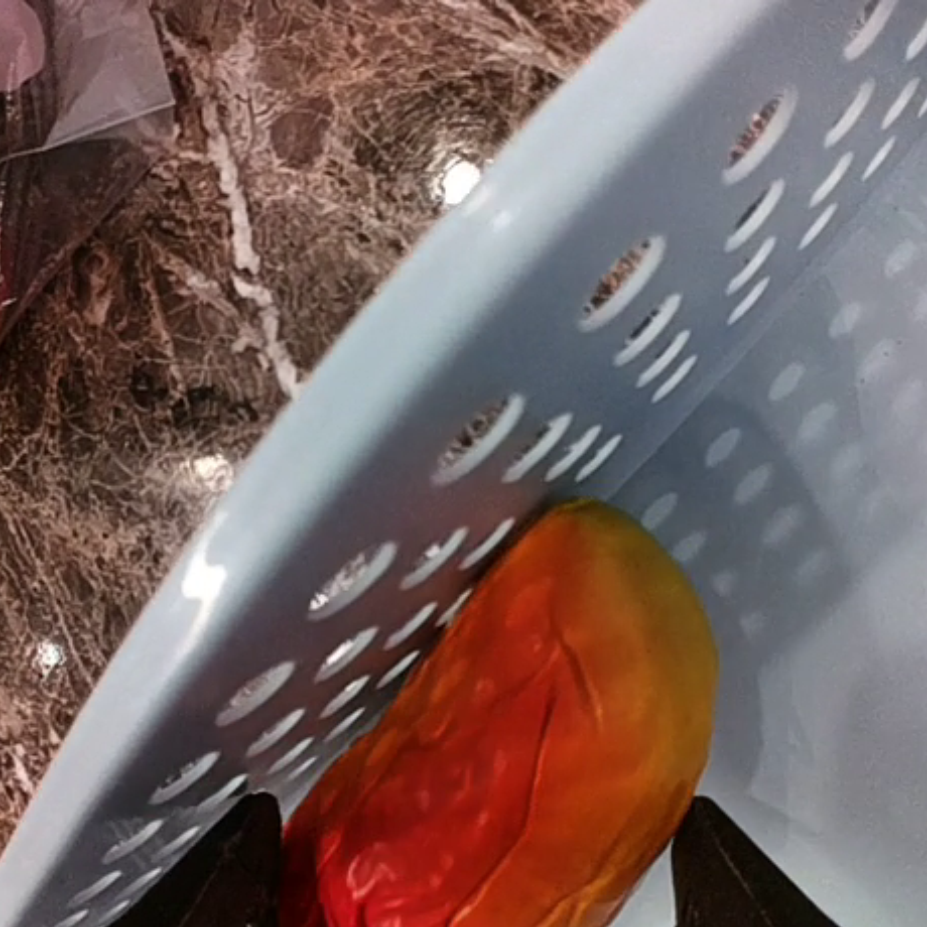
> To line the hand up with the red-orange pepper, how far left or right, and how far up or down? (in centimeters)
Move 0.7 cm to the right and 2.5 cm up.
